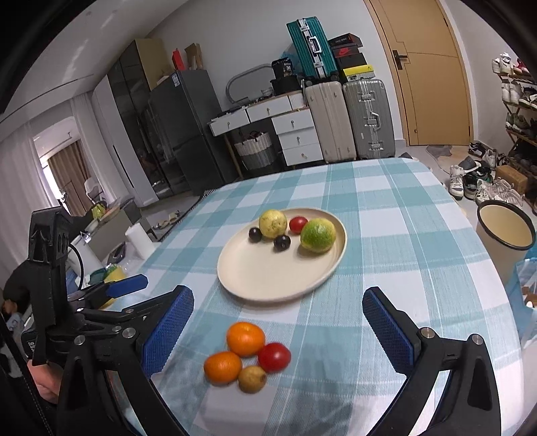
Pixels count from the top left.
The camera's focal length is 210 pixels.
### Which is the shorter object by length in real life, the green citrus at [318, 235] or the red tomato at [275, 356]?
red tomato

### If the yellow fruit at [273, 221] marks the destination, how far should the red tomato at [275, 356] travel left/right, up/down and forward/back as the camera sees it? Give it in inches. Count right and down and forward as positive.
-0.2, -5.2, 6.4

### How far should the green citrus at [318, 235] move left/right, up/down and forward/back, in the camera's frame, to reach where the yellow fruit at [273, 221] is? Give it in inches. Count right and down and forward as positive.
-2.4, -0.8, 2.4

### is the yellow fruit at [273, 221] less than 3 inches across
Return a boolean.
true

